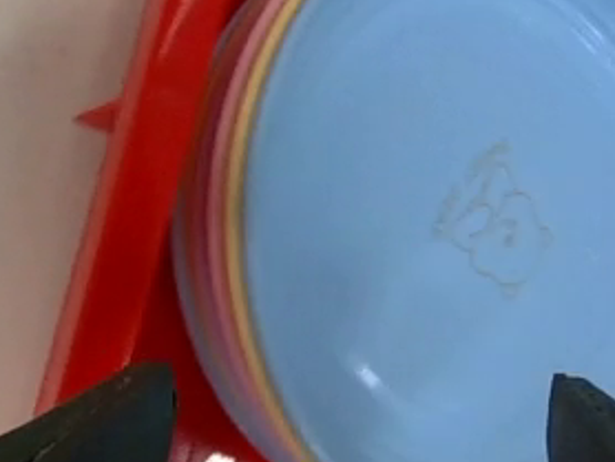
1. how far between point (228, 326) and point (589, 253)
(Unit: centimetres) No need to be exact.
13 centimetres
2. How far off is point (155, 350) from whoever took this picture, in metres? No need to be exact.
0.27 metres
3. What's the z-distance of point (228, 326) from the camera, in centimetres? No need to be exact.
22 centimetres
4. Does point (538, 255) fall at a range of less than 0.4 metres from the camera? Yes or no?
yes
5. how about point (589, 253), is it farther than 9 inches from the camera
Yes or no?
yes
